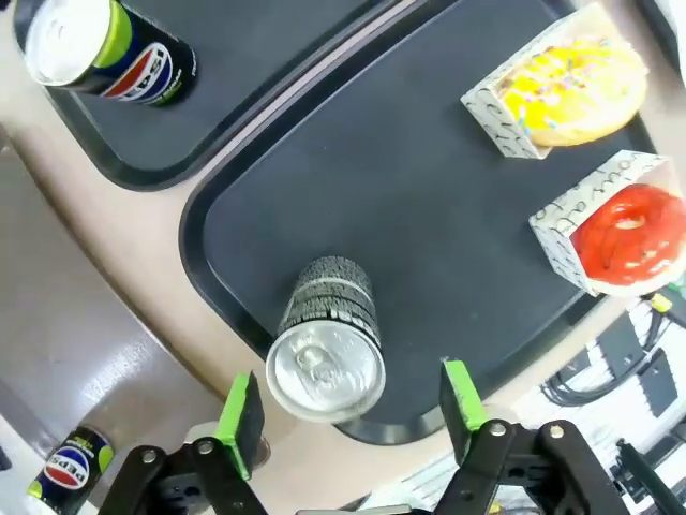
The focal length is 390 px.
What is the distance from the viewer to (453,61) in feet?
0.737

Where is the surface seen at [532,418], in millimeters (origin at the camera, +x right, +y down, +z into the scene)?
(277, 228, 492)

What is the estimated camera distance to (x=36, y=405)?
0.312 meters

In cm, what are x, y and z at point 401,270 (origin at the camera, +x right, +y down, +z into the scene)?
(4.1, 0.6, 26.7)

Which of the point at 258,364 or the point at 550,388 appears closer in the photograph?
the point at 258,364

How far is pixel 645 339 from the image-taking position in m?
0.454

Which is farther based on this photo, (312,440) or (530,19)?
(312,440)

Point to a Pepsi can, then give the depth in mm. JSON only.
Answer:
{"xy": [71, 469], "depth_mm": 256}

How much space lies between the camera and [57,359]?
11.51 inches

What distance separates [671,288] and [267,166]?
53.4 centimetres

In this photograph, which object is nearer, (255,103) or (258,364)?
(255,103)

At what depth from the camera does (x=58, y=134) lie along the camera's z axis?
0.237 meters

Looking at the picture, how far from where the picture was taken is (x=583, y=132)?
15.9 cm

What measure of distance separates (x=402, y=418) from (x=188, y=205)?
236 mm

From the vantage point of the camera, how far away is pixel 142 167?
0.245 m

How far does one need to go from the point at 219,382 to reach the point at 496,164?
0.877ft

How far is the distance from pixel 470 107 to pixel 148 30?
0.197 metres

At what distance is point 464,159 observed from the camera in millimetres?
244
